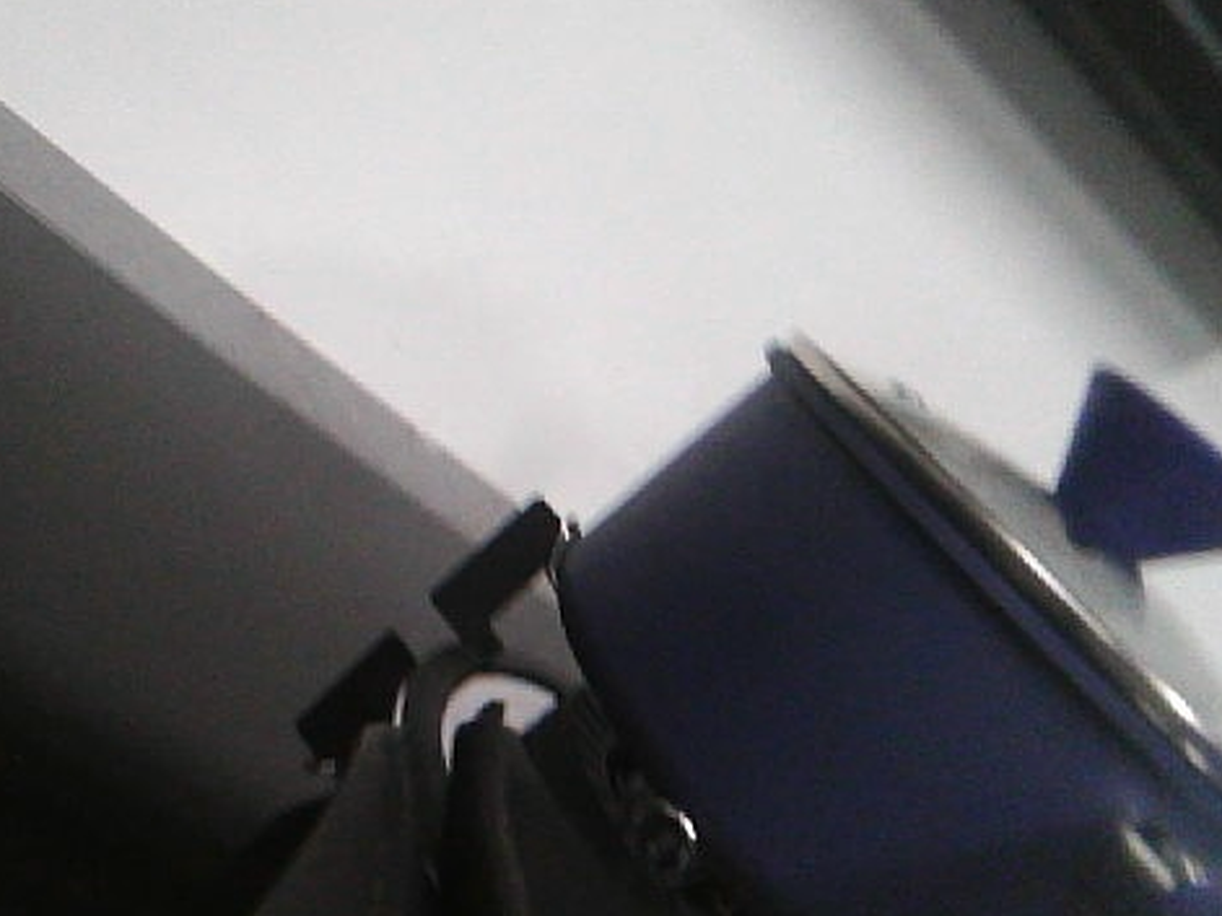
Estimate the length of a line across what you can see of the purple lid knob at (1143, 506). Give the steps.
Physical size ≈ 3.5 cm
Edge pixels: (1109, 551), (1199, 434)
Size in pixels = sqrt((1199 - 1109)^2 + (551 - 434)^2) = 148 px
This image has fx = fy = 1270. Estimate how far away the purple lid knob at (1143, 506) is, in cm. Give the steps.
Distance from the camera = focal length * physical size / size in pixels = 1270 * 3.5 / 148 = 30.0 cm
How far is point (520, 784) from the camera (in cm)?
9.8
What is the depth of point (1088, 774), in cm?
25.2
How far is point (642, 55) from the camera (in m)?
0.52
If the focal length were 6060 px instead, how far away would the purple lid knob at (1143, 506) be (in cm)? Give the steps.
Distance from the camera = focal length * physical size / size in pixels = 6060 * 3.5 / 148 = 143.3 cm
